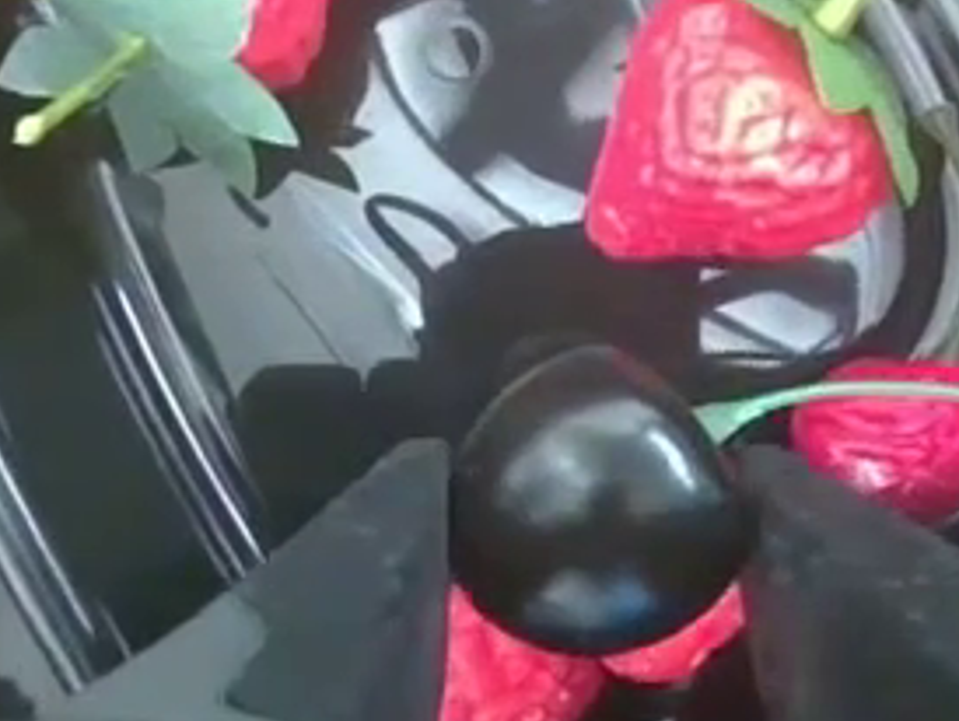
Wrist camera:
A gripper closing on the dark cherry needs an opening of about 0.025m.
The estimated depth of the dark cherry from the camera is 0.094m.
